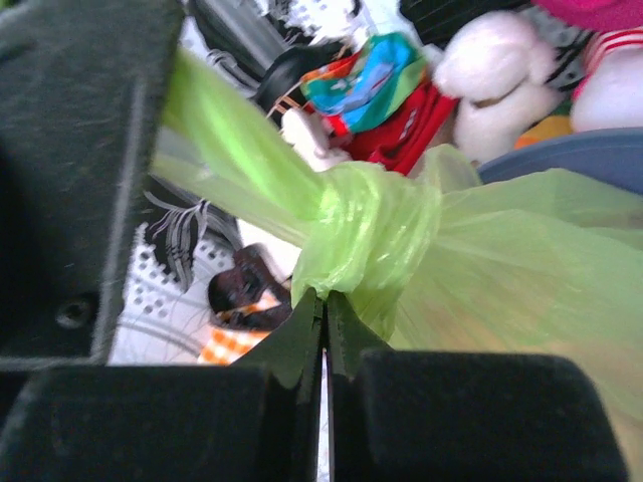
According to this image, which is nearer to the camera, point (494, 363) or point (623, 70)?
point (494, 363)

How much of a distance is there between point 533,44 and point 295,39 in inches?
18.21

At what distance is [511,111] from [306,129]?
30.0 centimetres

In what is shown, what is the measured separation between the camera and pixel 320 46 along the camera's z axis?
68.3 cm

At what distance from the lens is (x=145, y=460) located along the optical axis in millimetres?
30

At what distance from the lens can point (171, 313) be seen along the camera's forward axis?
28.36 inches

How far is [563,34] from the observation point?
1.799 feet

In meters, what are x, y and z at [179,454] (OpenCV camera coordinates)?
(-0.011, 0.016, 0.030)

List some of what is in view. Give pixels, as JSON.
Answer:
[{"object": "knot", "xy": [368, 237]}]

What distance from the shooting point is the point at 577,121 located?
19.13 inches

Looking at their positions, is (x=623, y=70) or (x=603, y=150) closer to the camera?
(x=603, y=150)

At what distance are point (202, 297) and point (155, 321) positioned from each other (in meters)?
0.10

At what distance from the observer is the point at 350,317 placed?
109mm

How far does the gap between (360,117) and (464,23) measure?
0.19 m

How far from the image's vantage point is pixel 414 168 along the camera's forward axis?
583mm

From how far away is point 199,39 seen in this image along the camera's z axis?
726 mm

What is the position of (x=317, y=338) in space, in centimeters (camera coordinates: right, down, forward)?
(-0.1, 2.3, 9.7)

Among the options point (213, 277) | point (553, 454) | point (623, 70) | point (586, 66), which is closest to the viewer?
point (553, 454)
